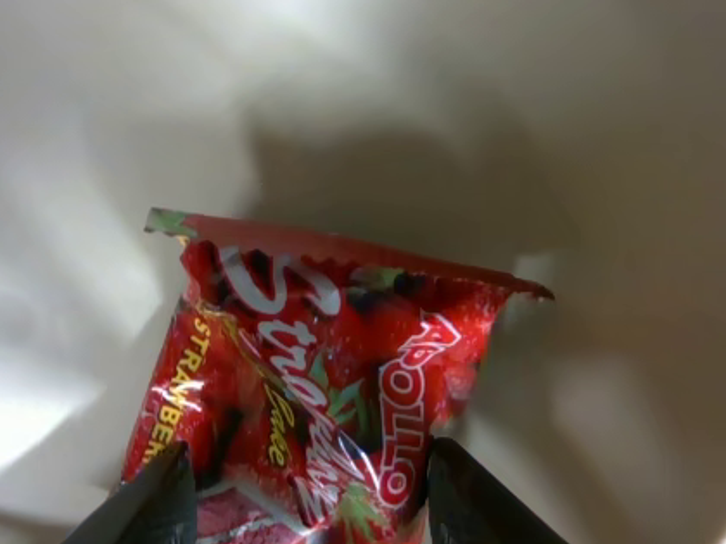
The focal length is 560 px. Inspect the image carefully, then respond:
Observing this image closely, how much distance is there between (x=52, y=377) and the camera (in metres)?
0.103

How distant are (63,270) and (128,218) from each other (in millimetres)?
16

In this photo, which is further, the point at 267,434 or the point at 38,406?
the point at 38,406

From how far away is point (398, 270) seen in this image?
7.4 cm

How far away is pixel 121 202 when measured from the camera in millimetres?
88

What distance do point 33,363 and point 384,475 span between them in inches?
2.71

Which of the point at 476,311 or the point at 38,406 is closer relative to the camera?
the point at 476,311

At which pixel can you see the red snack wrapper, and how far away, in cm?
(315, 389), 7.8 cm

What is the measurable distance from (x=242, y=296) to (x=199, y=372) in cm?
1.9

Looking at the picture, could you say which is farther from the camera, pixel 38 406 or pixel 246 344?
pixel 38 406

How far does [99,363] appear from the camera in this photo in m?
0.103

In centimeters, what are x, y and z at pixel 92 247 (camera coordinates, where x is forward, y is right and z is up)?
(9.1, -4.6, 0.4)

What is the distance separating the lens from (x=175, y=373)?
0.283ft

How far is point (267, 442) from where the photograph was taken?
0.083 meters

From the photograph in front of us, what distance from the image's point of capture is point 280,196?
0.092 metres

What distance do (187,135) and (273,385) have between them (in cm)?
4.1

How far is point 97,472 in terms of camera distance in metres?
0.116

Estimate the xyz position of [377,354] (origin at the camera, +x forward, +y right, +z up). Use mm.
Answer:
(77, 2, -11)
